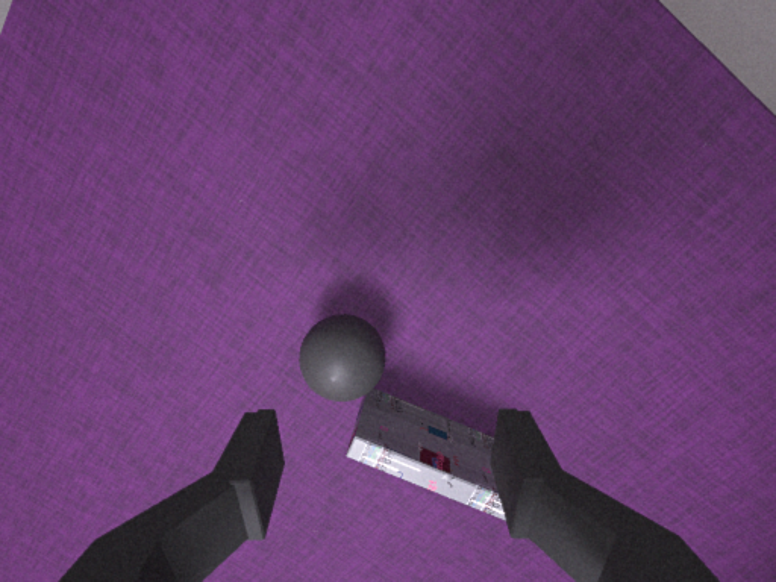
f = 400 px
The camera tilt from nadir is 19°.
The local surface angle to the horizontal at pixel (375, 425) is 90°.
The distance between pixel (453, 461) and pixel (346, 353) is 8 centimetres.
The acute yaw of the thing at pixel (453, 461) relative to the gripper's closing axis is 22°.
